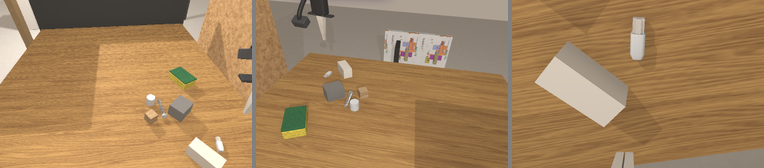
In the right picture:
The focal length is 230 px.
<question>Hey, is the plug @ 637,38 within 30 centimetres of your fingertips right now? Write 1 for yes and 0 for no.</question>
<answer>1</answer>
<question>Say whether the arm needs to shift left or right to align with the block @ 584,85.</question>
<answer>left</answer>
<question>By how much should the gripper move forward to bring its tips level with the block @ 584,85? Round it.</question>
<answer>5 inches</answer>
